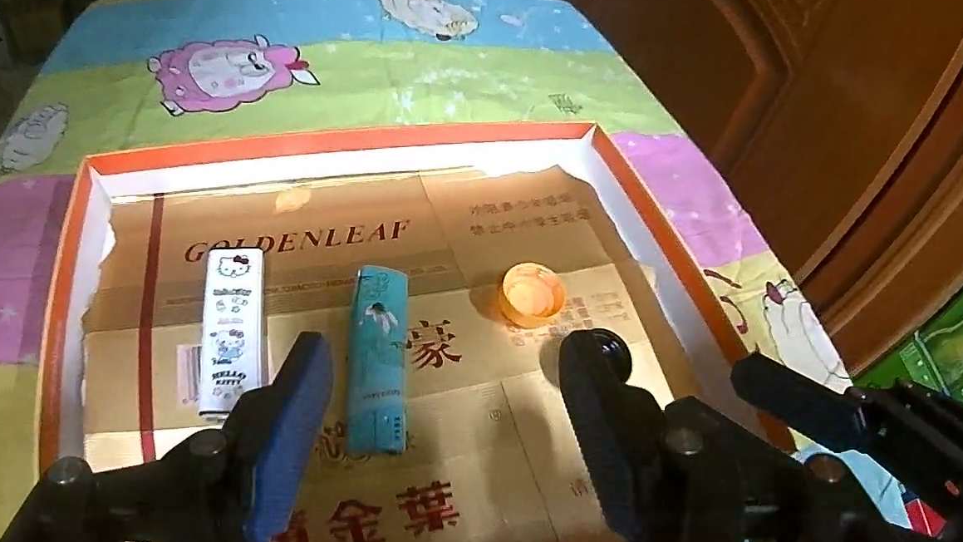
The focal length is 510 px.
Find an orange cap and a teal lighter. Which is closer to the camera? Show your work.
Orange cap: pixel (533, 293), depth ≈ 23.3 cm
Teal lighter: pixel (377, 360), depth ≈ 19.2 cm
Comparison: 19.2 < 23.3
Closer: teal lighter
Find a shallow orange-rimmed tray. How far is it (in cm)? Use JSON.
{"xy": [74, 210], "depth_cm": 19.2}
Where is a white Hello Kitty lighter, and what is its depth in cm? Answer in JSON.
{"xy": [233, 331], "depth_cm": 18.6}
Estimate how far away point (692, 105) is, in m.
0.716
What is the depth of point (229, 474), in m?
0.070
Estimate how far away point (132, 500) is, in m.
0.061
